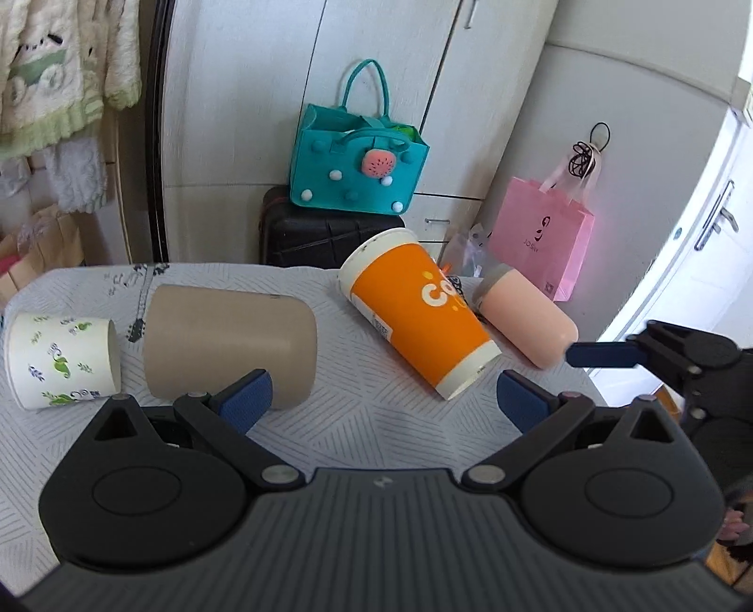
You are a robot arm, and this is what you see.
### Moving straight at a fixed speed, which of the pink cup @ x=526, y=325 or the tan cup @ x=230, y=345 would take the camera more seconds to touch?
The pink cup.

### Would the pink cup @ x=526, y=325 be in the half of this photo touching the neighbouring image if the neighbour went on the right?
Yes.

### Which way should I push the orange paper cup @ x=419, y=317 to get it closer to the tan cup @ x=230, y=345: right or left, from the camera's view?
Left.

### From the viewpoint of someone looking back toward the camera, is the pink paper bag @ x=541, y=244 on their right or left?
Left.

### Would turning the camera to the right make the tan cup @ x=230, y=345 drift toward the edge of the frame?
Yes.

